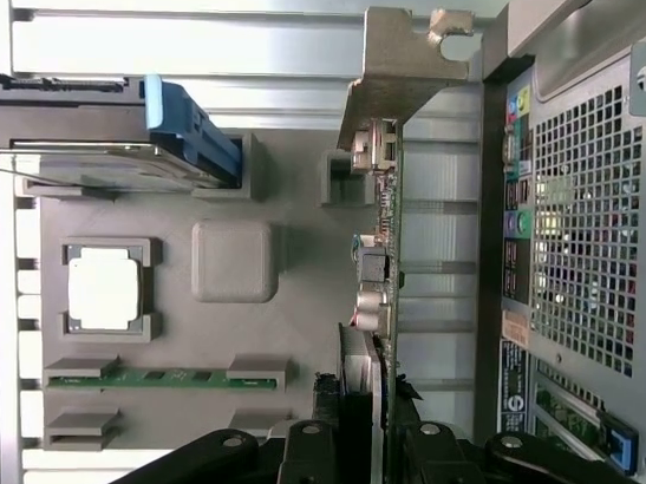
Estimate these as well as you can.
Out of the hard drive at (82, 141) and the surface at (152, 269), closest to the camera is the hard drive at (82, 141).
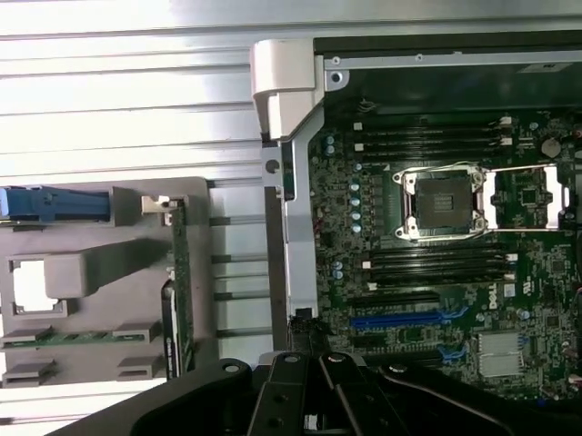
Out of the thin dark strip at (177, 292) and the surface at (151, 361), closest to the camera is the thin dark strip at (177, 292).
